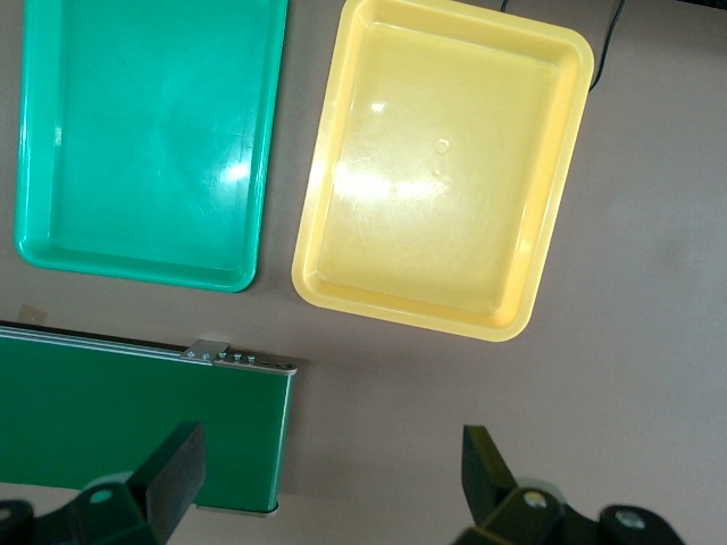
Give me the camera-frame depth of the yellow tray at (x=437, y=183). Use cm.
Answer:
48.6cm
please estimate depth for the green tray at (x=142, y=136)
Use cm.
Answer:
47.1cm
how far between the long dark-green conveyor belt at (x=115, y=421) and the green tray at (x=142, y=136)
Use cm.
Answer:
29.9cm
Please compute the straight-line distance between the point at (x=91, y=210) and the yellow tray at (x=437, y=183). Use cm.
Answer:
38.2cm
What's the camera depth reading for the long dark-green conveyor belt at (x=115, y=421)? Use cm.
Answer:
43.6cm
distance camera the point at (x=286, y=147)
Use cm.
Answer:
47.7cm
